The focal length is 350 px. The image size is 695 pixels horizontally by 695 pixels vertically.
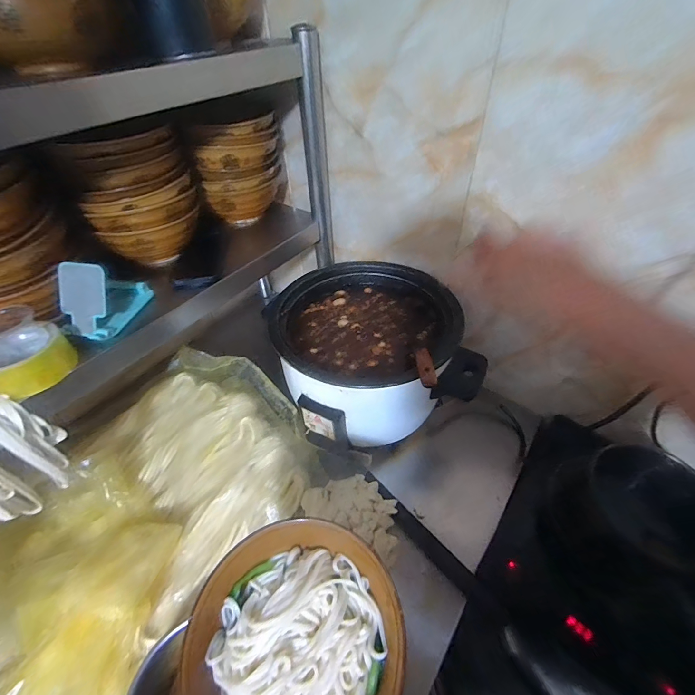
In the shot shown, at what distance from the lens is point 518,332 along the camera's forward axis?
2.032 feet

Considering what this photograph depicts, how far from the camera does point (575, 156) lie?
1.444 ft

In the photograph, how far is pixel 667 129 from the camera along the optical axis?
15.19 inches

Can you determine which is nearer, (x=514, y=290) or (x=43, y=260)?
(x=43, y=260)

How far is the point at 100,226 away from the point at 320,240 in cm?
38.1

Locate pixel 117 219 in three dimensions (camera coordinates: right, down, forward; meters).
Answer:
(-0.330, -0.183, 0.504)

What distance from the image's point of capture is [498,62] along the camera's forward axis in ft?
1.412

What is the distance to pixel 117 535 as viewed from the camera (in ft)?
1.698

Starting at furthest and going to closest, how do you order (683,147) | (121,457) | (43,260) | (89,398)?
(89,398), (121,457), (43,260), (683,147)

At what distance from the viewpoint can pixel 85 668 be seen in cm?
40.8

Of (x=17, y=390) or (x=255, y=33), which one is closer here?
(x=17, y=390)

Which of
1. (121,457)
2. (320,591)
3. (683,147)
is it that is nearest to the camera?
(320,591)

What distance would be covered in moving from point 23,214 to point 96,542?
447mm

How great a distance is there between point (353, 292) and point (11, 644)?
69.5 cm

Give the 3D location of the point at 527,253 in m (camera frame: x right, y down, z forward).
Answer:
(0.274, -0.143, 0.535)

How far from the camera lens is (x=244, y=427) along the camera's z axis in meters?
0.684

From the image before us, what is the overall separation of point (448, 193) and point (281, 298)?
0.336 m

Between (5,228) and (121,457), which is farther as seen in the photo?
(121,457)

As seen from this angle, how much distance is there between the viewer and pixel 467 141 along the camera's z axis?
0.507 m

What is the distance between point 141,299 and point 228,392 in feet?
0.893

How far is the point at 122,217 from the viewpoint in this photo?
0.504 m

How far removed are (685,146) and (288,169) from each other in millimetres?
624

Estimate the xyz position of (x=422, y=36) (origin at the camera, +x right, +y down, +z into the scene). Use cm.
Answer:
(9.8, -40.6, 45.9)
